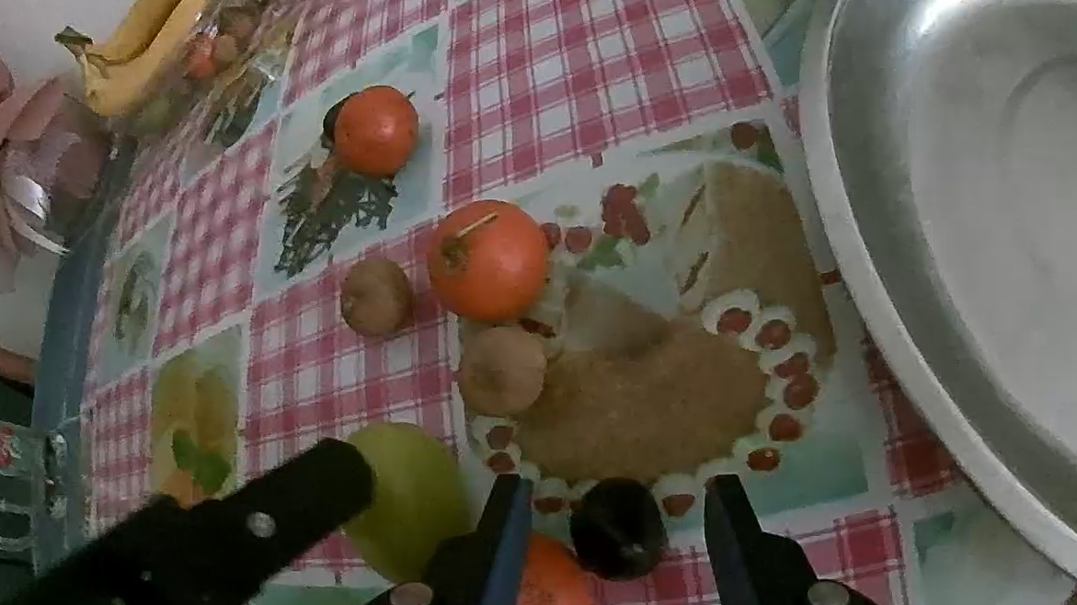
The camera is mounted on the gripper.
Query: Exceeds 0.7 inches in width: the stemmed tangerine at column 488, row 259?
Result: Yep
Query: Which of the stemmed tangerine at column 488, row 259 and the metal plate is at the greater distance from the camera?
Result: The stemmed tangerine
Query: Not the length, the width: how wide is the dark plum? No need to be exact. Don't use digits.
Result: One inch
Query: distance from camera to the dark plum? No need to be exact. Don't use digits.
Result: Five inches
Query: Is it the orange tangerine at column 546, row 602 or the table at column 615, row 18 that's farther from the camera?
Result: The table
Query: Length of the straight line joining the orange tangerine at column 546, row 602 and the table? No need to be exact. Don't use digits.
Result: Eight inches
